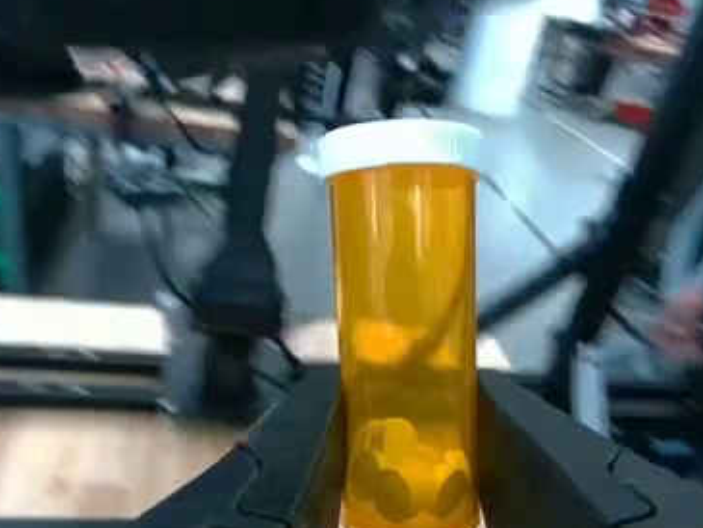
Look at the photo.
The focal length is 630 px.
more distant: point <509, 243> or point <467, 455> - Point <509, 243>.
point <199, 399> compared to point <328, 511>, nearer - Point <328, 511>.
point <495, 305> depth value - 61.9 cm.
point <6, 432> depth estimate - 54.5 cm.
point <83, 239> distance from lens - 230.2 cm.
